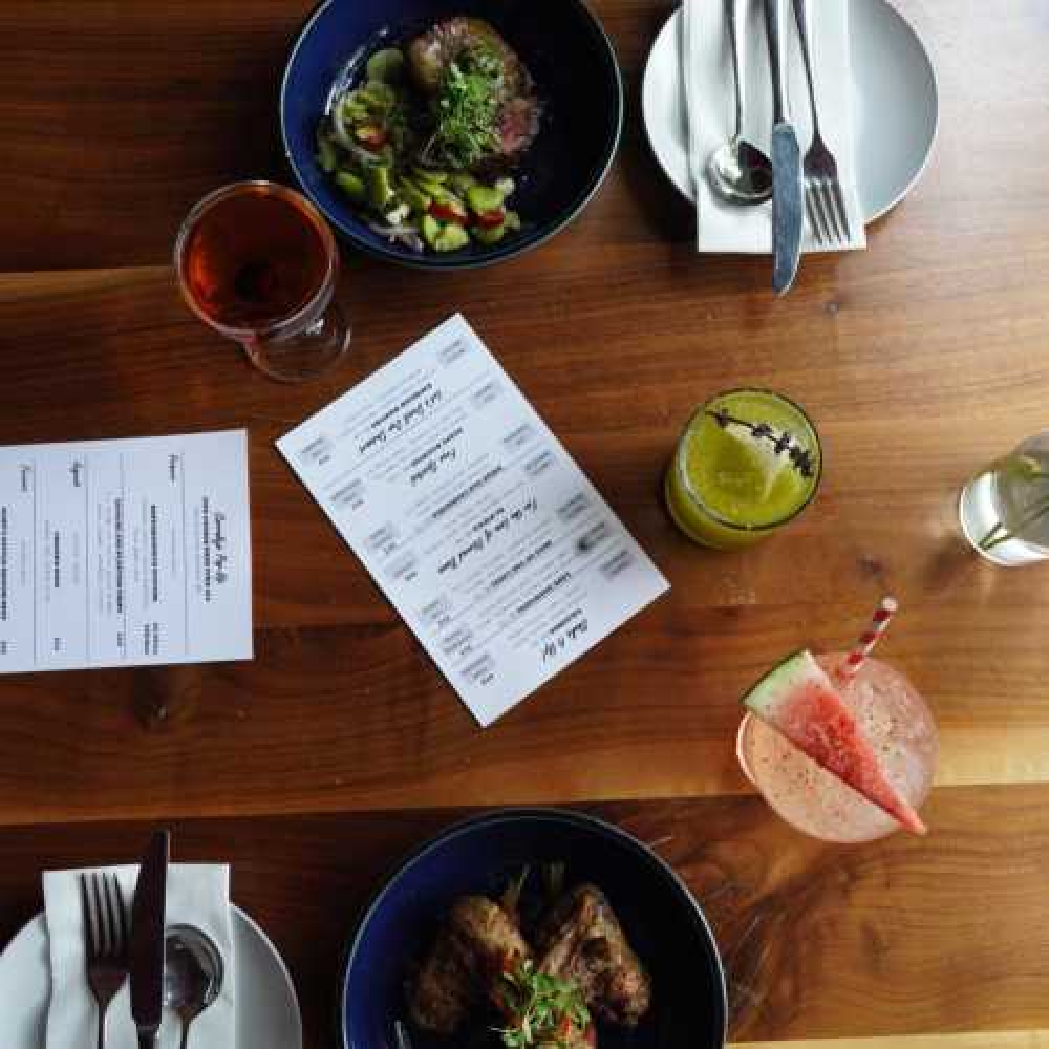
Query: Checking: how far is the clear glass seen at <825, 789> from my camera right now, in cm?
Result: ~100.6cm.
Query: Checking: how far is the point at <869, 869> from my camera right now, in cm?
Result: ~101.6cm.
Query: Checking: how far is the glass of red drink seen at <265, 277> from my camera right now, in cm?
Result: ~102.1cm.
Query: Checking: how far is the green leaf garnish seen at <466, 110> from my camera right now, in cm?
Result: ~102.5cm.
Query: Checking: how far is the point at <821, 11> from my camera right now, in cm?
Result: ~107.1cm.
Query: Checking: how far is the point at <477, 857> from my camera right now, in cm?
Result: ~99.2cm.
